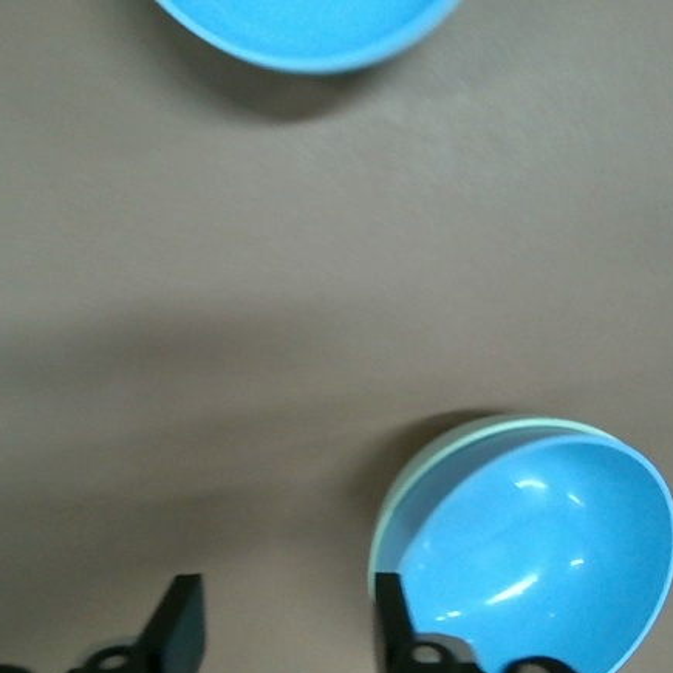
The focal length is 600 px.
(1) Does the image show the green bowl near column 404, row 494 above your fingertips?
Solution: yes
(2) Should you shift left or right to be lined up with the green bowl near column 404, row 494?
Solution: right
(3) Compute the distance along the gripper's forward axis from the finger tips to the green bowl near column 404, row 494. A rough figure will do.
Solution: roughly 0.08 m
